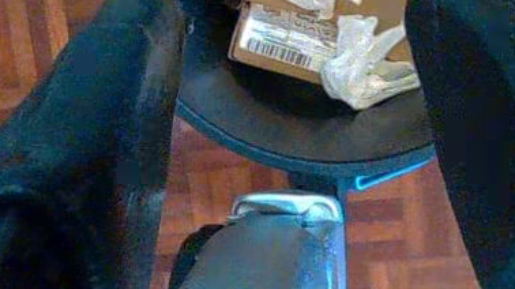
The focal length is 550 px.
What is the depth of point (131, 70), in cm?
6.7
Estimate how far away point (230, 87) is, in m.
0.435
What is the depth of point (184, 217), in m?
0.661
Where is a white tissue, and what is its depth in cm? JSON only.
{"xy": [360, 78], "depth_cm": 43.2}
